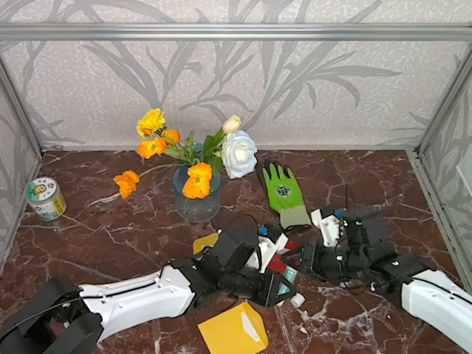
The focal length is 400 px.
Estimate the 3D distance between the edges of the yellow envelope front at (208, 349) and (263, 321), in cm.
13.2
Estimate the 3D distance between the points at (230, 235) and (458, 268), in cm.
67.8
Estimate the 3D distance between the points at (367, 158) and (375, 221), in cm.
62.2
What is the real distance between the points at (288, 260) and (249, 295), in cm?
12.4
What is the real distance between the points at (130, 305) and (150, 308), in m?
0.045
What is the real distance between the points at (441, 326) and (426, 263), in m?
0.098
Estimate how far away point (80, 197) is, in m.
1.123
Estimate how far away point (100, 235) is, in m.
1.044
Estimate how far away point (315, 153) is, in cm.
122.8
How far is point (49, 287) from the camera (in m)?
0.481
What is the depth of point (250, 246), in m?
0.665
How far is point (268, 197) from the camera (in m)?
1.100
